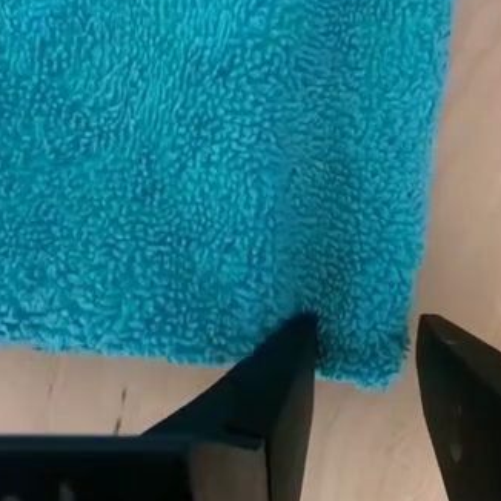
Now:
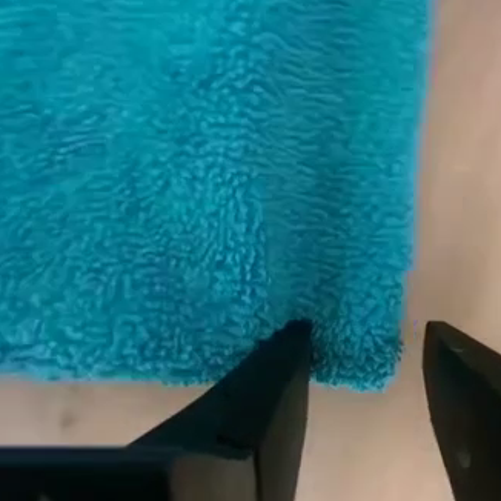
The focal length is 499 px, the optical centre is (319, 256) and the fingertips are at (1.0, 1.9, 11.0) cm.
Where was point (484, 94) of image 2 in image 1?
out of view
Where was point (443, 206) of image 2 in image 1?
[476, 211]
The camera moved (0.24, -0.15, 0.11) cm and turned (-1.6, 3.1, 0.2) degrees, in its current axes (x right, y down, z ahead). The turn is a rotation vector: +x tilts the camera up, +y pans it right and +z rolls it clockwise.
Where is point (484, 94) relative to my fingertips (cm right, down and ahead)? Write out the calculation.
Same point in image 1: out of view, so can't triangulate
Estimated depth ≈ 11.1 cm
Right of the camera = (x - centre x) * depth / focal length = (484 - 319) * 11.1 / 499 = 3.7 cm
Down from the camera = (y - centre y) * depth / focal length = (94 - 256) * 11.1 / 499 = -3.6 cm
Offset = (right, down, depth) - fingertips = (3.7, -3.6, 11.1) - (1.0, 1.9, 11.0) = (2.7, -5.5, 0.1) cm
Between the fingers? no
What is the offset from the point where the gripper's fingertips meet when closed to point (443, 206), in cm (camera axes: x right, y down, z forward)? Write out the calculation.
Same point in image 1: (476, 211)
Lens distortion: small
With the camera's turn undone = (476, 211) rotated by (1.6, -3.1, -0.2) degrees = (447, 197)
Shift in y = 197 - 206 = -9 px, too small to triangulate
Estimated depth ≈ 11.3 cm
Right of the camera = (x - centre x) * depth / focal length = (443 - 319) * 11.3 / 499 = 2.8 cm
Down from the camera = (y - centre y) * depth / focal length = (206 - 256) * 11.3 / 499 = -1.1 cm
Offset = (right, down, depth) - fingertips = (2.8, -1.1, 11.3) - (1.0, 1.9, 11.0) = (1.8, -3.0, 0.3) cm
Between the fingers? no
